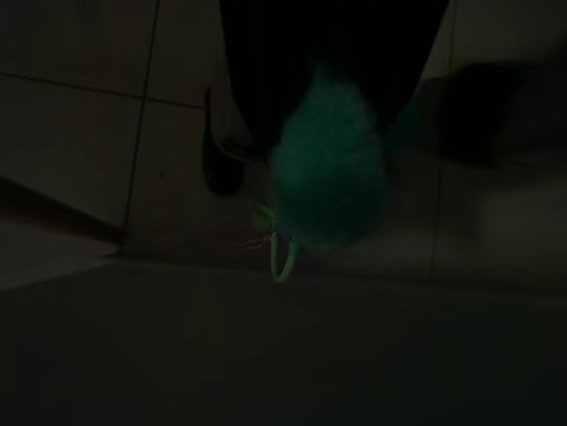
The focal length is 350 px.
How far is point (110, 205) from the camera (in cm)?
58.9
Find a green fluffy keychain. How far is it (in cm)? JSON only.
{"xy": [332, 186], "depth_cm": 7.2}
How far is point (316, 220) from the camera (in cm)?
7.5
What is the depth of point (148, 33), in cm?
61.1
